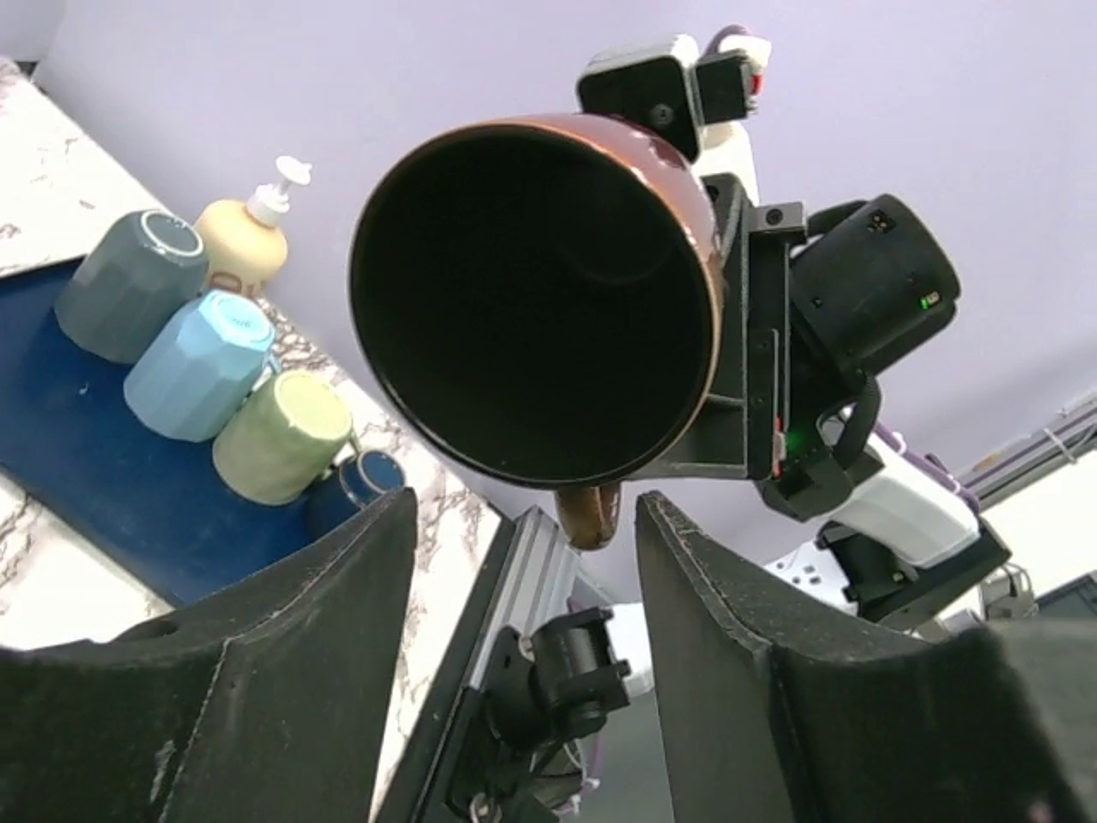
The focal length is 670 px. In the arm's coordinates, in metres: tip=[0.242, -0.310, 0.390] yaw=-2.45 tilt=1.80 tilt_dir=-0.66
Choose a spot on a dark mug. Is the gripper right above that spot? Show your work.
Dark mug: pixel (364, 479)
Where the gripper would land: (524, 504)
Error right in the picture: about 0.055 m (as if seen from straight overhead; perspective puts the point's pixel left of the landing spot)
Error up in the picture: about 0.332 m
Picture right, in the arm's axes = (cos(yaw), sin(yaw)) = (cos(-2.45), sin(-2.45)) = (-0.770, -0.638)
Picture up, in the arm's axes = (-sin(yaw), cos(yaw)) = (0.638, -0.770)
Move = error right * picture right + error up * picture up = 0.055 * (-0.770, -0.638) + 0.332 * (0.638, -0.770) = (0.169, -0.291) m
Goal = tip + move = (0.242, -0.310) + (0.169, -0.291) = (0.411, -0.601) m
Distance to move = sqrt(0.169^2 + (-0.291)^2) = 0.337 m
Lined up (within 0.02 m)? 0.337 >= 0.02, so no
